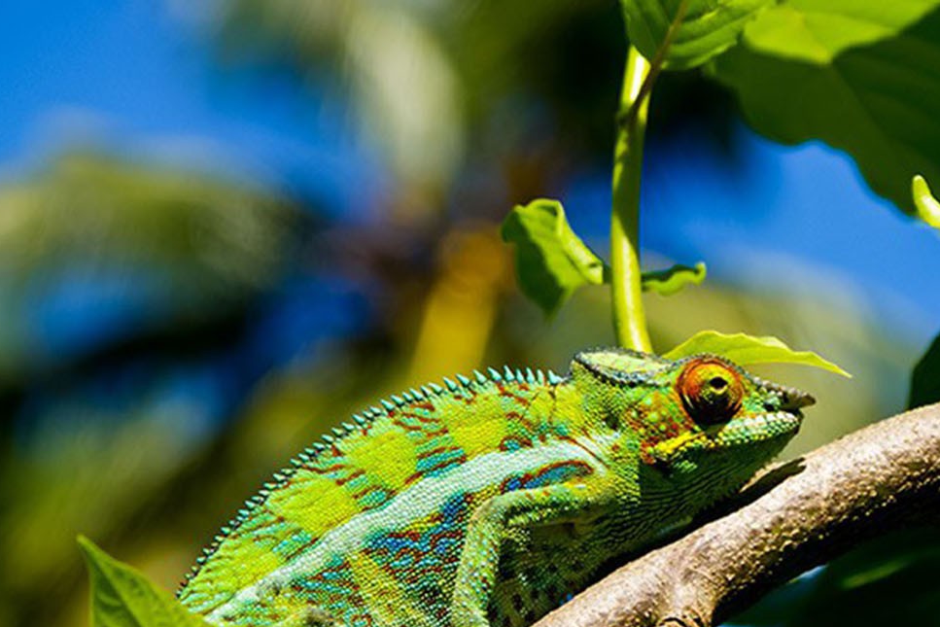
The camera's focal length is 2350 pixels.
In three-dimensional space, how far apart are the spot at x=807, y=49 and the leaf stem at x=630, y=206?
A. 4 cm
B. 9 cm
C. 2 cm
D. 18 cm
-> B. 9 cm
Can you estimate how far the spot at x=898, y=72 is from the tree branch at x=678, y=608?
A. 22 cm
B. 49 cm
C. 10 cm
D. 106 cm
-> A. 22 cm
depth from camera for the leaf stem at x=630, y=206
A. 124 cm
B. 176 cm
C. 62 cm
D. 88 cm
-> C. 62 cm
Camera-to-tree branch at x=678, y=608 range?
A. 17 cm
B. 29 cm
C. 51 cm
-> C. 51 cm
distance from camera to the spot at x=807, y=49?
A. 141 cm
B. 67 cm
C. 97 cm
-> B. 67 cm
